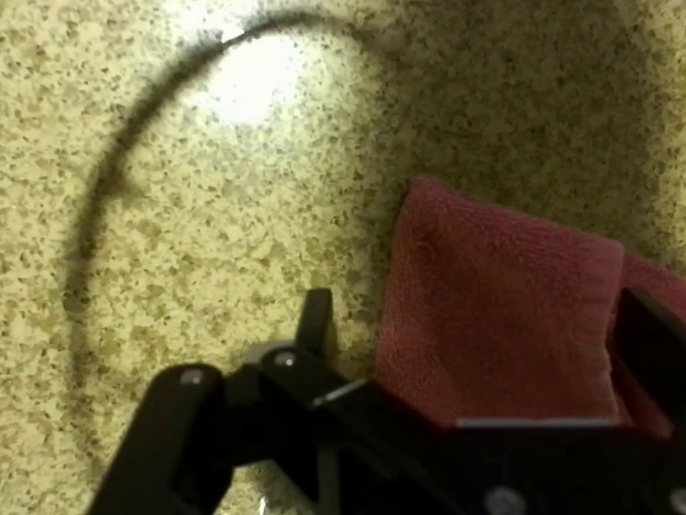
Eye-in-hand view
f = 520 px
From the camera, how far is point (93, 364)? Use millimetres. Digits only.
=> 227
I want the one farther from the camera, point (571, 224) or point (390, 405).
=> point (571, 224)
Roughly how far is point (93, 364) from point (159, 445) in the actual scene? Use millimetres. Digits only.
=> 156
Please compare point (159, 445) and point (636, 41) and say which is nearer to the camera.
=> point (159, 445)
How far does the camera sit from point (460, 114)? Use millimetres. Digits only.
=> 235
